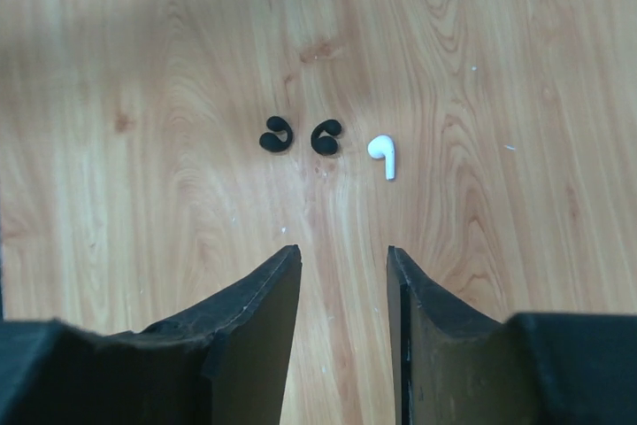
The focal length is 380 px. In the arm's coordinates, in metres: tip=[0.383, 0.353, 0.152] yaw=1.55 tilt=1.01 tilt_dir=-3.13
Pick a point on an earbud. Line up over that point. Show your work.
Earbud: pixel (271, 142)
Where the gripper would land: (358, 258)
Offset right in the picture ≈ -0.063 m
Offset up in the picture ≈ 0.085 m
Picture right, in the arm's axes = (cos(yaw), sin(yaw)) = (cos(1.55), sin(1.55)) = (0.021, 1.000)
Picture up, in the arm's axes = (-sin(yaw), cos(yaw)) = (-1.000, 0.021)
Move = offset right · picture right + offset up · picture up = -0.063 · (0.021, 1.000) + 0.085 · (-1.000, 0.021) = (-0.086, -0.061) m
New position = tip + move = (0.383, 0.353) + (-0.086, -0.061) = (0.297, 0.292) m
Distance to move = √((-0.086)² + (-0.061)²) = 0.105 m
Lined up to begin with (within 0.02 m)? 0.105 ≥ 0.02, so no
